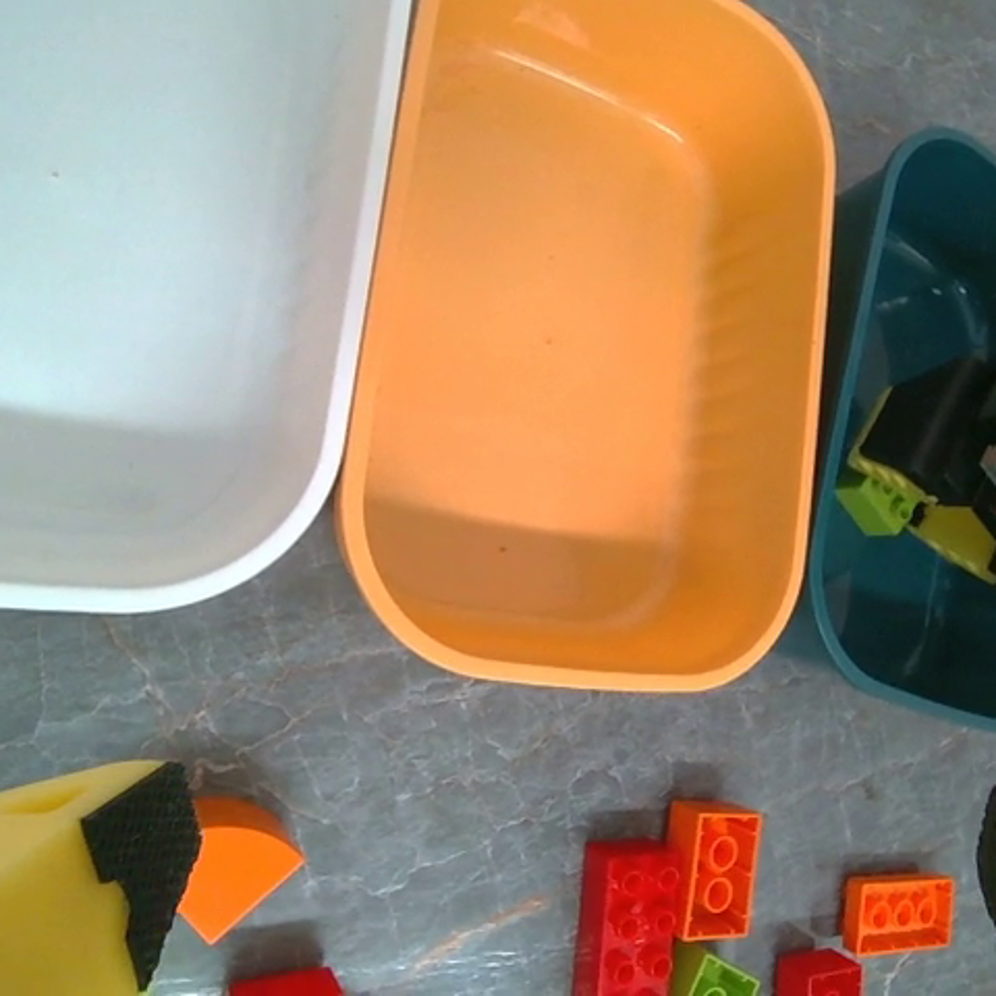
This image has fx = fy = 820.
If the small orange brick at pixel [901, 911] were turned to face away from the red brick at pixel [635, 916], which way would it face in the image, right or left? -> right
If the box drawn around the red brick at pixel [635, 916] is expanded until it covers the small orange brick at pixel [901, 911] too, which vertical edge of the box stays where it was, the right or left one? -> left
